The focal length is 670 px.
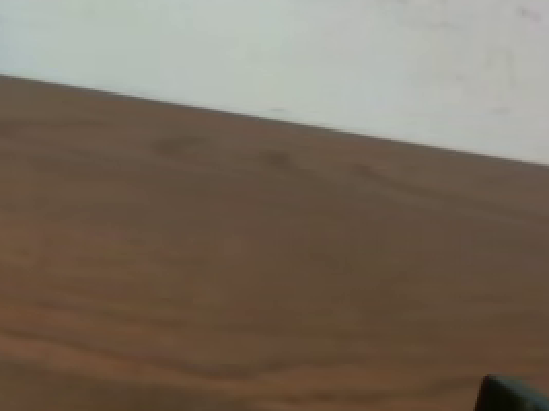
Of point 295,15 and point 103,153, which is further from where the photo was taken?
point 295,15

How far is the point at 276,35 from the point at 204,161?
140mm

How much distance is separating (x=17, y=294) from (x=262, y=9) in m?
0.342

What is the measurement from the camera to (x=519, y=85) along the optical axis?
644mm

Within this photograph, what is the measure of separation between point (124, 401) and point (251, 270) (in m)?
0.138

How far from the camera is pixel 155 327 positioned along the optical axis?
1.154 ft

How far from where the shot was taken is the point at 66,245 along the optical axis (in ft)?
1.277

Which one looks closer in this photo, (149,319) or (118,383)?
(118,383)

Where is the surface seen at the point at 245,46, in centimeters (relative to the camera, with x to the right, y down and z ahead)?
(-2.7, -13.9, 59.2)

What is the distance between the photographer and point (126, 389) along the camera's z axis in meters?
0.310

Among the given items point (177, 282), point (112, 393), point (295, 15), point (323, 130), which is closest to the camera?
point (112, 393)

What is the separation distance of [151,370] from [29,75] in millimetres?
362

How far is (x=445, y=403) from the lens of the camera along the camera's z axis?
0.367 metres

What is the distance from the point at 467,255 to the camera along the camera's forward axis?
19.86 inches

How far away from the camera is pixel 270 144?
1.916ft

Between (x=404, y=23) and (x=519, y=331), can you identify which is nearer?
(x=519, y=331)

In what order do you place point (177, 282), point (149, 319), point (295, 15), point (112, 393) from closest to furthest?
point (112, 393) < point (149, 319) < point (177, 282) < point (295, 15)

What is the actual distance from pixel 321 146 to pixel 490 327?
8.89 inches

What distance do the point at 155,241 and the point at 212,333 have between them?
85 millimetres

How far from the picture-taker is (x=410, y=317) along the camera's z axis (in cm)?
42.3

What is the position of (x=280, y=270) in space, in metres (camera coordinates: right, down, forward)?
(0.002, 0.040, 0.428)

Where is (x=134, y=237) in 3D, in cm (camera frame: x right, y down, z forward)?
(-8.8, 2.0, 41.7)

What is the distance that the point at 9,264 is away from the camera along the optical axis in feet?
1.186
